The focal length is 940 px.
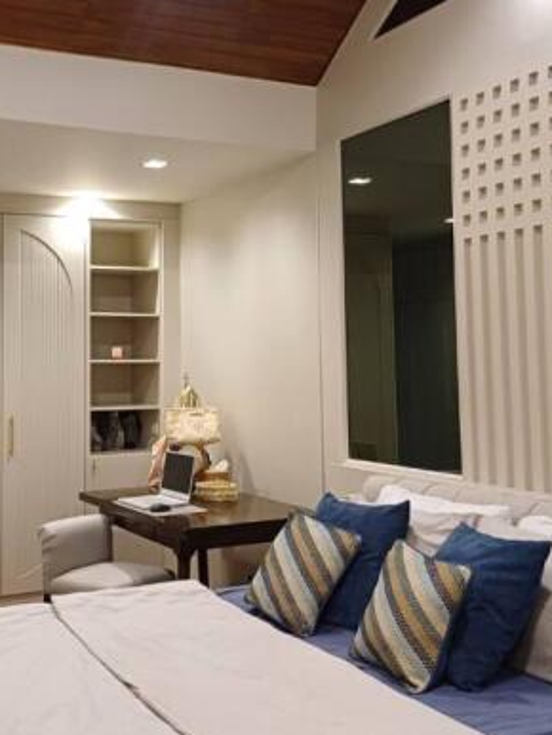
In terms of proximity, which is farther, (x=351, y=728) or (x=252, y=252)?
(x=252, y=252)

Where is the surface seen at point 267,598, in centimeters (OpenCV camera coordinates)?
(-3, 82, 342)

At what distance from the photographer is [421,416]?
424 centimetres

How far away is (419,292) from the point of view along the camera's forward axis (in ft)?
13.8

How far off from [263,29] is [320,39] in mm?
331

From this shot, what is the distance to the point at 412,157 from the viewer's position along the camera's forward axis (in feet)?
14.0

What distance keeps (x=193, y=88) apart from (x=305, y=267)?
114 cm

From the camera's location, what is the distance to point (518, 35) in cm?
366

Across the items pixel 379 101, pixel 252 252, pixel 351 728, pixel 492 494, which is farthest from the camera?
pixel 252 252

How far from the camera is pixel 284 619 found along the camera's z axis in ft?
11.0

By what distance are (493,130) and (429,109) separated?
1.58 ft

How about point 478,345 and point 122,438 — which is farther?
point 122,438

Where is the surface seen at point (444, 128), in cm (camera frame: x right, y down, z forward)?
(73, -104, 407)

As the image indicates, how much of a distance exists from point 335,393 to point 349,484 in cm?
47

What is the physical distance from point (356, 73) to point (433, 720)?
3.23 meters

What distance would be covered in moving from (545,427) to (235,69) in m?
2.39

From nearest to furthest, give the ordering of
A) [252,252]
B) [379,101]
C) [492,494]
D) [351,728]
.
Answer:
[351,728]
[492,494]
[379,101]
[252,252]

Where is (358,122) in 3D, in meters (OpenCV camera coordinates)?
(0.41, -1.22, 4.64)

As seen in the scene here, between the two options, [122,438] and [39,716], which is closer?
[39,716]

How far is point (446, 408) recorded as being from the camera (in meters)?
4.08

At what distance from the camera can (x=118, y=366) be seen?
21.9 feet

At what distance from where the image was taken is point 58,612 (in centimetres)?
327

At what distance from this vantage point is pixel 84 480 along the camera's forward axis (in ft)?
20.1
